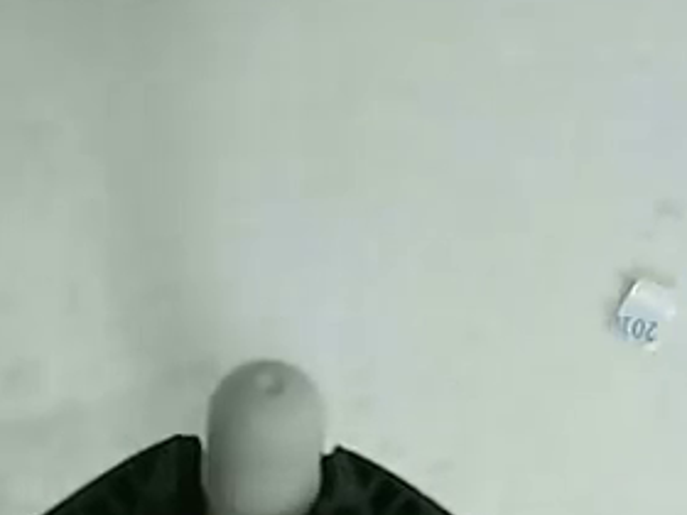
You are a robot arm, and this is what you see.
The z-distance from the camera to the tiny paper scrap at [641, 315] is 24.3 cm.
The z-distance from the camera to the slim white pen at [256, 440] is 12.3 cm.
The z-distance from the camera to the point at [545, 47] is 23.4 cm.
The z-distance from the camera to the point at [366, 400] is 22.9 cm.
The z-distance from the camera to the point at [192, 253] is 21.9 cm.
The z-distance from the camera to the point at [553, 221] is 23.7 cm.
